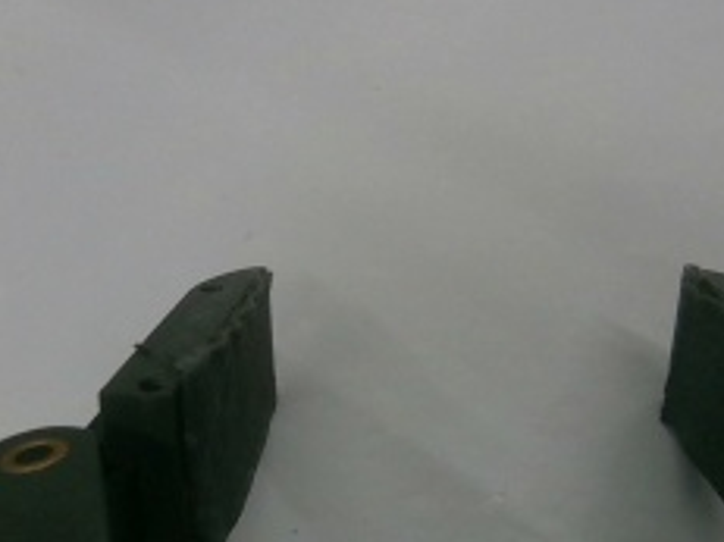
[request] Tell me the distance between the camera and point <211, 151>. Measure in cm.
[reply] Point <211, 151> appears at a camera distance of 13 centimeters.
[request] Compute the depth of point <684, 183> in camera coordinates. Measure in cm.
[reply] The z-distance from the camera to point <684, 183> is 12 centimeters.
[request] I need to know which of point <267, 29> and point <227, 437> is farther from the camera.
[reply] Ranking point <267, 29> and point <227, 437> by depth, the farther comes out as point <267, 29>.
[request] How far from the camera would you say point <637, 324> is, in cm?
[reply] The range from the camera to point <637, 324> is 11 centimeters.
[request] Straight-line distance, point <267, 29> to point <684, 183>, in cm?
[reply] The straight-line distance between point <267, 29> and point <684, 183> is 9 centimeters.
[request] Depth to point <377, 208>, please. Measure in cm.
[reply] The z-distance from the camera to point <377, 208> is 13 centimeters.
[request] Check whether the distance from the camera to point <427, 433> is below 8.3 centimeters. Reply YES or NO.
[reply] NO.
[request] how far is it point <427, 433> to point <377, 208>
Measure in cm.
[reply] The distance of point <427, 433> from point <377, 208> is about 4 centimeters.
